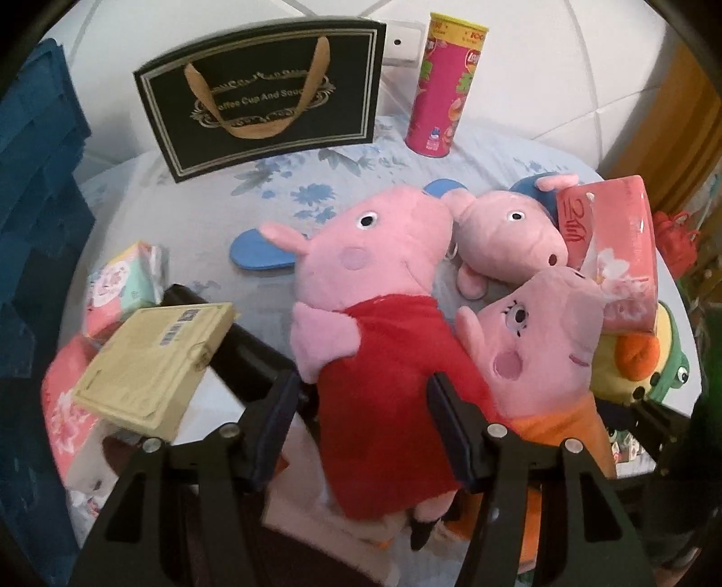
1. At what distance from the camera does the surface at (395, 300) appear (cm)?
13.8 cm
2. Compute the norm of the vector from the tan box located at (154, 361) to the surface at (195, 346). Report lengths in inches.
1.1 in
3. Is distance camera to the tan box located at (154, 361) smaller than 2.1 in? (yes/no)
No
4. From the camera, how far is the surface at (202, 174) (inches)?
11.6 in
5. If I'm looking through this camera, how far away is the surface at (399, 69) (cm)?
32.0 cm
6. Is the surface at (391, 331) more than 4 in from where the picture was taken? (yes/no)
Yes
